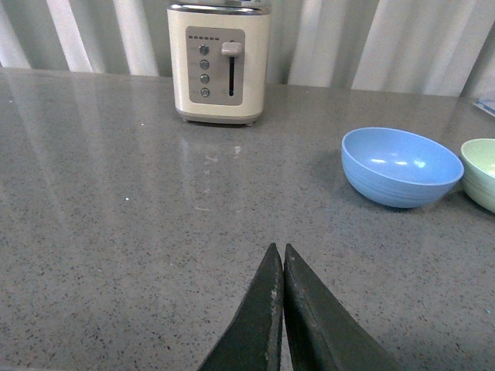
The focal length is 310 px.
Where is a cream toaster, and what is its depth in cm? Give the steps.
Location: (219, 36)
Endpoints: (172, 62), (266, 62)
Span in pixels = 266 − 172 = 94 px
Real span ≈ 14.1 cm
Depth = focal length × real span ÷ span in pixels = 310 × 14.1 ÷ 94 = 46.5 cm
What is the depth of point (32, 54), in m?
0.75
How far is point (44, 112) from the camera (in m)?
0.55
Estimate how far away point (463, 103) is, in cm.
70.1
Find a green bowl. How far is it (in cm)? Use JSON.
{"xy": [476, 151], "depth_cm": 39.4}
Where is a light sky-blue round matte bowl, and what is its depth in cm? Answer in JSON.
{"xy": [397, 168], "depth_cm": 40.3}
